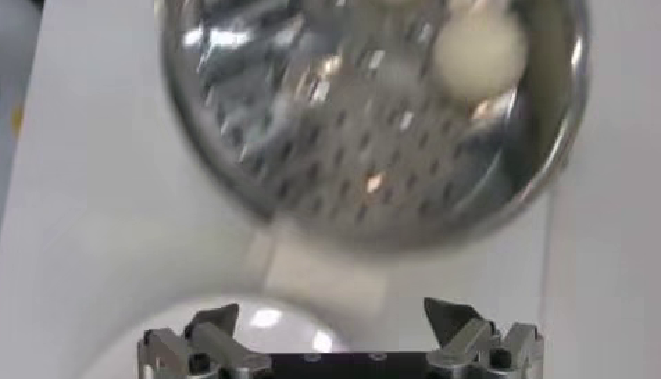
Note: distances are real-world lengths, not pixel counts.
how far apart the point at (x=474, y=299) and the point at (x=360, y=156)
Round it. 28 centimeters.
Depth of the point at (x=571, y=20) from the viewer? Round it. 34 centimeters.
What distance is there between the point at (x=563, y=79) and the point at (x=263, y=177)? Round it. 23 centimeters.
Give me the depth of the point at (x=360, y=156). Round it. 35 centimeters.
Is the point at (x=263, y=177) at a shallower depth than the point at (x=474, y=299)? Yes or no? Yes.
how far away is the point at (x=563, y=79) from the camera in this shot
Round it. 34 centimeters.
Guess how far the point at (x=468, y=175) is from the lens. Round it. 37 centimeters.
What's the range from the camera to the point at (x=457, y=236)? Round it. 30 centimeters.
